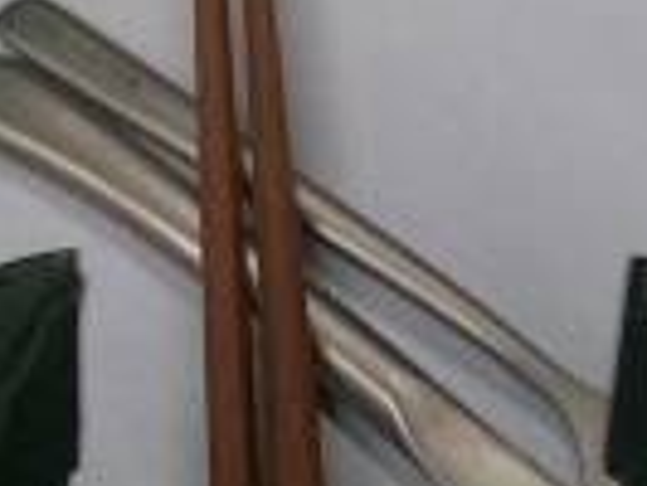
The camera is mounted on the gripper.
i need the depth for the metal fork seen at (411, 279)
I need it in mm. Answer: Approximately 164 millimeters.
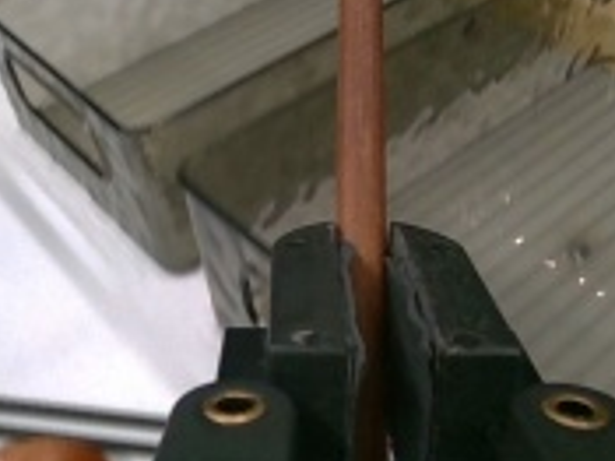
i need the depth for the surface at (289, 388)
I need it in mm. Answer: Approximately 75 millimeters.
